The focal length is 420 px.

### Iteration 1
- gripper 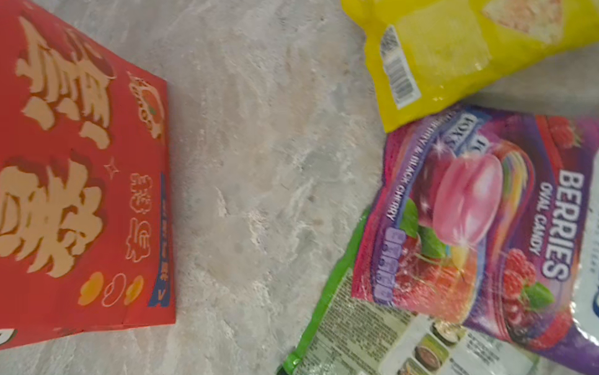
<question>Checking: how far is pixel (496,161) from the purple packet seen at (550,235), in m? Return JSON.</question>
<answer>{"estimate_m": 0.044}</answer>

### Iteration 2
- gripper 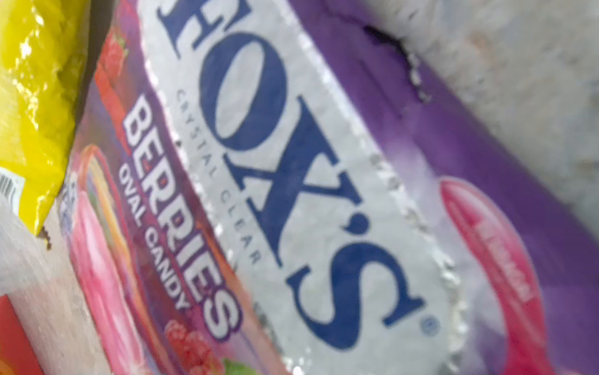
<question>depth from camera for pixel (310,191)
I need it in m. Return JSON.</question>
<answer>{"estimate_m": 0.073}</answer>
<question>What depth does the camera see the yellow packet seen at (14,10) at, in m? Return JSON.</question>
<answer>{"estimate_m": 0.117}</answer>
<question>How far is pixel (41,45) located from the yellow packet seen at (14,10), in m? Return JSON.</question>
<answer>{"estimate_m": 0.011}</answer>
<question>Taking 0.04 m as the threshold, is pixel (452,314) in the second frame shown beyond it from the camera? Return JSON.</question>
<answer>{"estimate": true}</answer>
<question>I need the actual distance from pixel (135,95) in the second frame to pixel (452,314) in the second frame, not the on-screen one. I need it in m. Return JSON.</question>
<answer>{"estimate_m": 0.076}</answer>
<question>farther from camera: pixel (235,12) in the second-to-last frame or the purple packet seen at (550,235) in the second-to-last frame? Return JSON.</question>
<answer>{"estimate": "pixel (235,12) in the second-to-last frame"}</answer>
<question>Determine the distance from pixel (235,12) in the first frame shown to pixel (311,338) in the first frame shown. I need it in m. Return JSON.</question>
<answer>{"estimate_m": 0.266}</answer>
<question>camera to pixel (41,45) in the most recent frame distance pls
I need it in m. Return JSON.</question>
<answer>{"estimate_m": 0.122}</answer>
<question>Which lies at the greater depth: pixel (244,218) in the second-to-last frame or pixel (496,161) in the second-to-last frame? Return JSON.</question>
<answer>{"estimate": "pixel (244,218) in the second-to-last frame"}</answer>
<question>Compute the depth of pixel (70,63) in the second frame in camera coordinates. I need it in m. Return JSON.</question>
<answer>{"estimate_m": 0.131}</answer>
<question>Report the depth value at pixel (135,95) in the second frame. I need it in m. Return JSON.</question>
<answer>{"estimate_m": 0.093}</answer>
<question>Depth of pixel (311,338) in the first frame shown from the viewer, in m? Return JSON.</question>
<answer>{"estimate_m": 0.294}</answer>
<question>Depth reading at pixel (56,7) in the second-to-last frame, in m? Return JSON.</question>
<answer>{"estimate_m": 0.478}</answer>
